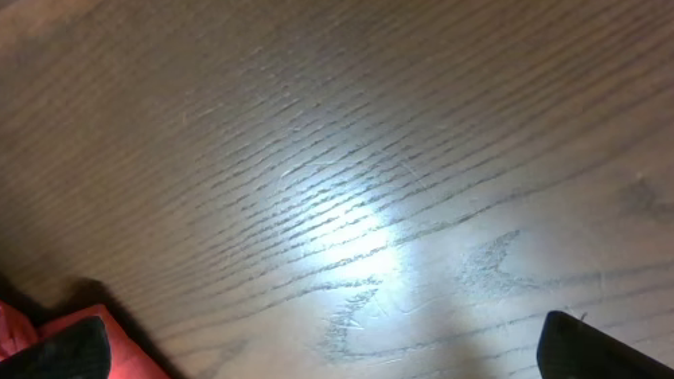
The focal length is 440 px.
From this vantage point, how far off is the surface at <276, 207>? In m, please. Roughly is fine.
0.21 metres
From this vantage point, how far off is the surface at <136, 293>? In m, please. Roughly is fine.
0.24 metres
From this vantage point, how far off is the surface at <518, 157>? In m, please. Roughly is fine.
0.20 metres
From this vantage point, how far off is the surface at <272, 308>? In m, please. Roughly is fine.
0.24 metres
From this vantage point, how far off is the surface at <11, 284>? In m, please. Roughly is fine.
0.24 metres
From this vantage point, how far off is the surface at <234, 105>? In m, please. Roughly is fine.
0.19 metres
